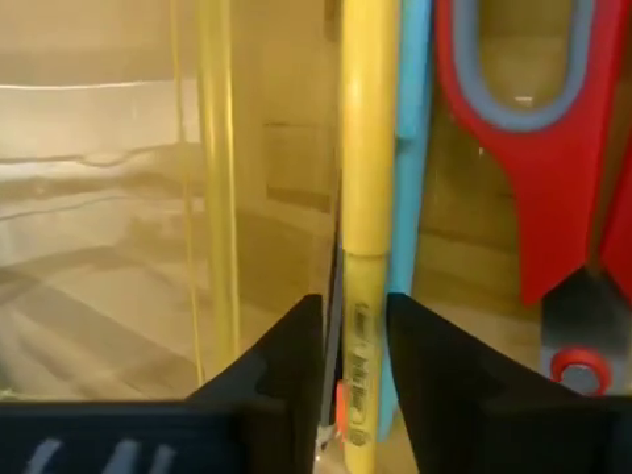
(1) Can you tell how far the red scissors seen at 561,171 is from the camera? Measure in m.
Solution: 0.081 m.
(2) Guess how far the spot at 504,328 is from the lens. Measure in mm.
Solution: 107 mm.
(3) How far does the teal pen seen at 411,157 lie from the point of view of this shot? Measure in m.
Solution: 0.097 m.
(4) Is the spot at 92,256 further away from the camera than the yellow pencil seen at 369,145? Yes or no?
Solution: Yes.
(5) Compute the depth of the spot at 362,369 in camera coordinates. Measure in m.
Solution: 0.107 m.
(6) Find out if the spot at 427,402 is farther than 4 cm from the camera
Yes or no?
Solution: Yes.
